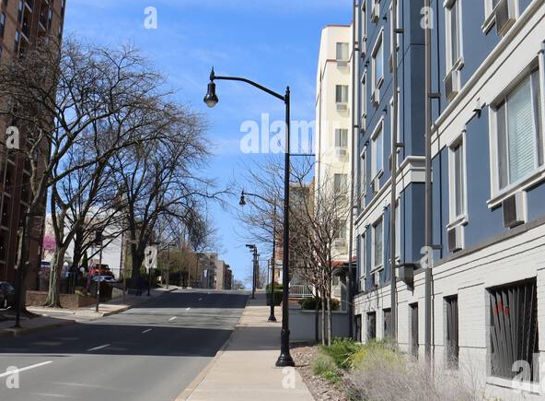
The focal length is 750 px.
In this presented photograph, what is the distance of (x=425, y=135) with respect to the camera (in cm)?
1709

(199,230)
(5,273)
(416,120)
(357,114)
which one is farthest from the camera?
(5,273)

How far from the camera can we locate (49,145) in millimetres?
40197

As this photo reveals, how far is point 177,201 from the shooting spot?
2050 inches

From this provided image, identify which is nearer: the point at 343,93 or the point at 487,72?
the point at 487,72

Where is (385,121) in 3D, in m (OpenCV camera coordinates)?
(3.64, -2.56, 24.13)

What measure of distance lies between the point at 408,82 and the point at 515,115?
8.38 meters

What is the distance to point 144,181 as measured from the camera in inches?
2237

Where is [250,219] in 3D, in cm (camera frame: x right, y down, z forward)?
(-118, 105, 4161)

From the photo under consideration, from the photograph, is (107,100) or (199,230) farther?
(199,230)

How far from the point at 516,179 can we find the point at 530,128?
940 mm

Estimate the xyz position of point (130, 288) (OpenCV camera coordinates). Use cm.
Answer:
(-1445, 888, 7724)

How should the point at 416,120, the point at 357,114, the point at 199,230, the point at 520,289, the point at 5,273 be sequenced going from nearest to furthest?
the point at 520,289
the point at 416,120
the point at 357,114
the point at 199,230
the point at 5,273

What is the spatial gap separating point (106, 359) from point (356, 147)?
14272mm

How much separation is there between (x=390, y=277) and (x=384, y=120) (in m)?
5.80

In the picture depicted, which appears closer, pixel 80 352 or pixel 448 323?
pixel 448 323

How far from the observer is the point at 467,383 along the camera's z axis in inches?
465

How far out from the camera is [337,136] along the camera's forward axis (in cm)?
6038

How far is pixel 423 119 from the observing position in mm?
19428

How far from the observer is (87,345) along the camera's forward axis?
84.4ft

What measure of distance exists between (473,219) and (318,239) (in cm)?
2204

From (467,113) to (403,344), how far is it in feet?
22.7

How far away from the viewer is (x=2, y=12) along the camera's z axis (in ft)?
190
